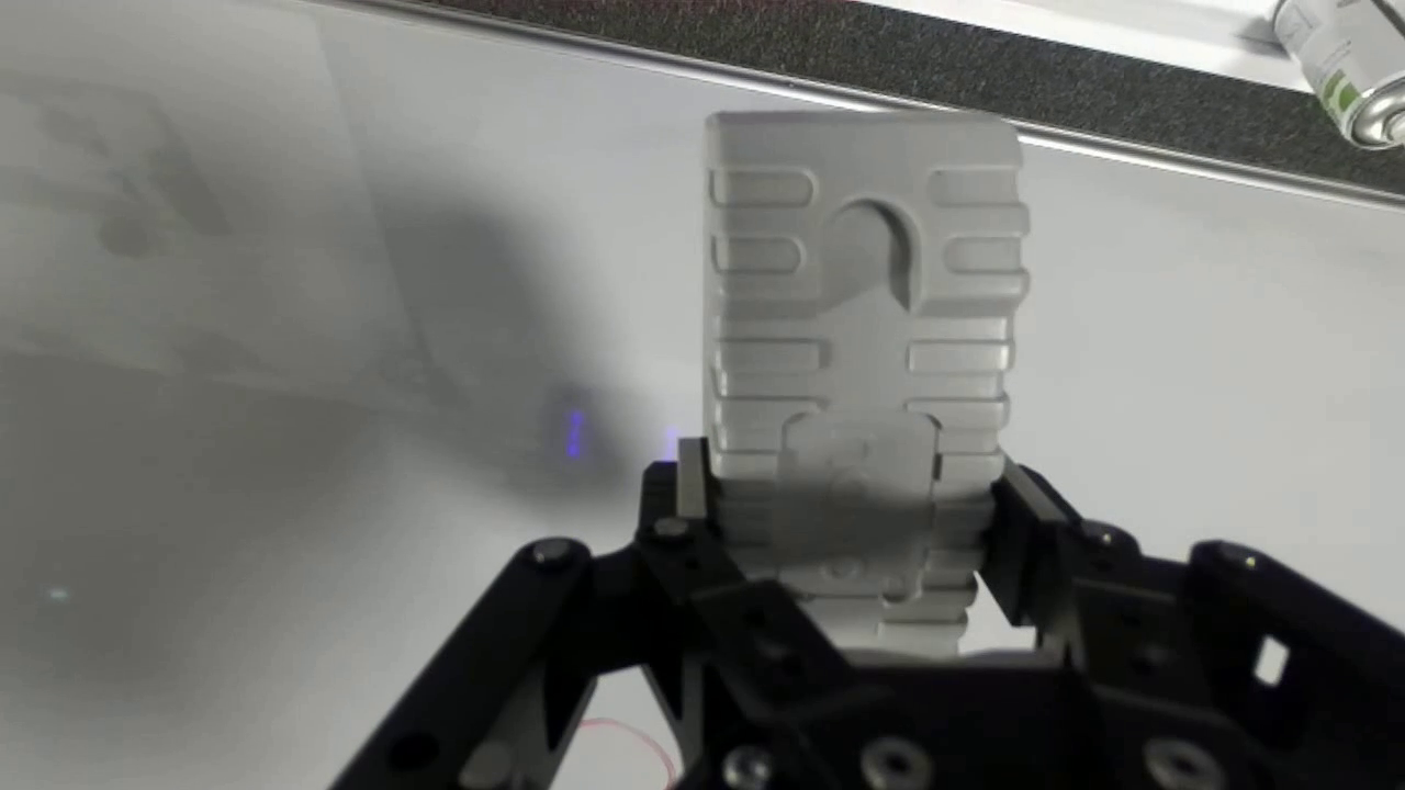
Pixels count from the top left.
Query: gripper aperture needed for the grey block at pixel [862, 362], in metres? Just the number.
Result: 0.053
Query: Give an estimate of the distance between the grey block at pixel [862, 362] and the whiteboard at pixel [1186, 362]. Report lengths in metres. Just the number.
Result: 0.521
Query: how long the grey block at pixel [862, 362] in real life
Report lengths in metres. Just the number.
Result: 0.095
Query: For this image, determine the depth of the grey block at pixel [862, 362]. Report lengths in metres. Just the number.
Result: 0.139
